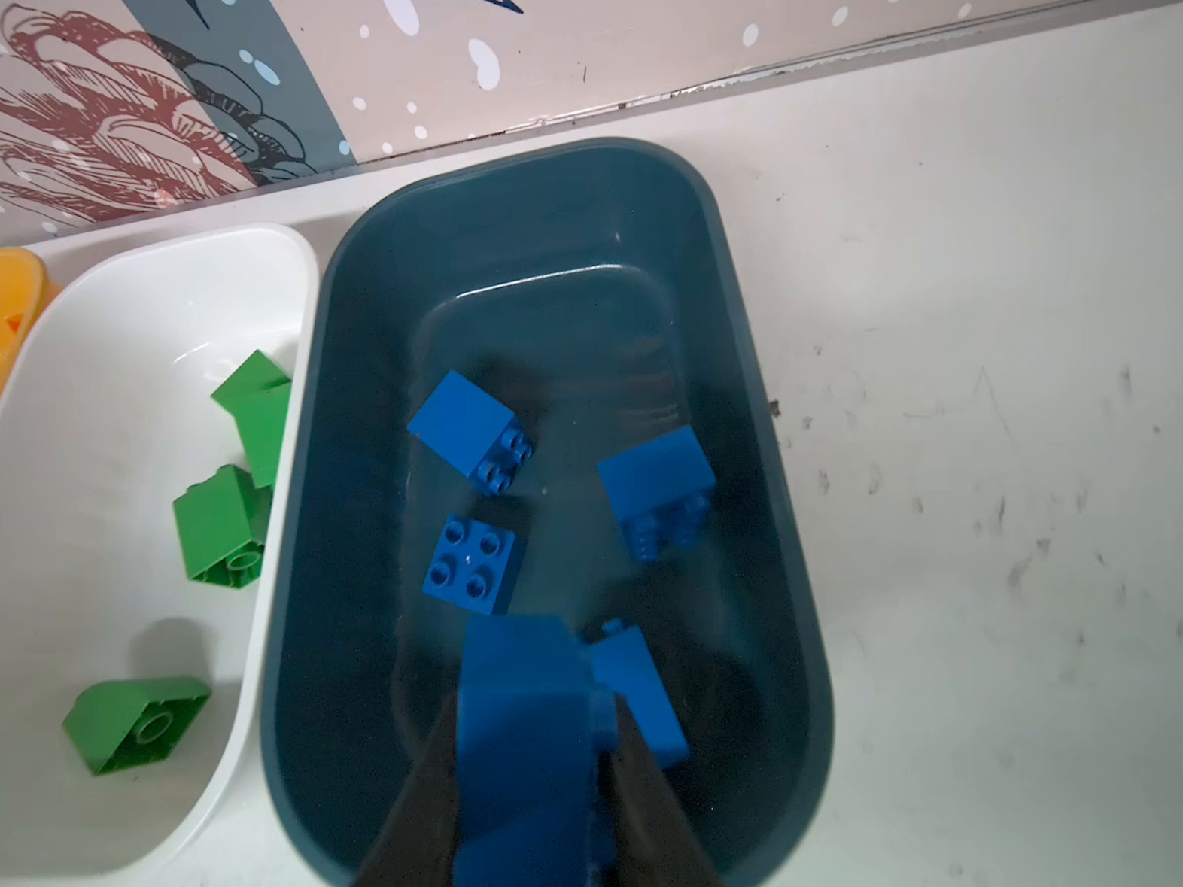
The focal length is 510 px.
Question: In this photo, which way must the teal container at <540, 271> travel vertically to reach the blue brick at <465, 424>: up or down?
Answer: down

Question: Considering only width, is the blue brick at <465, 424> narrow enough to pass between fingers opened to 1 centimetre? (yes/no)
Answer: no

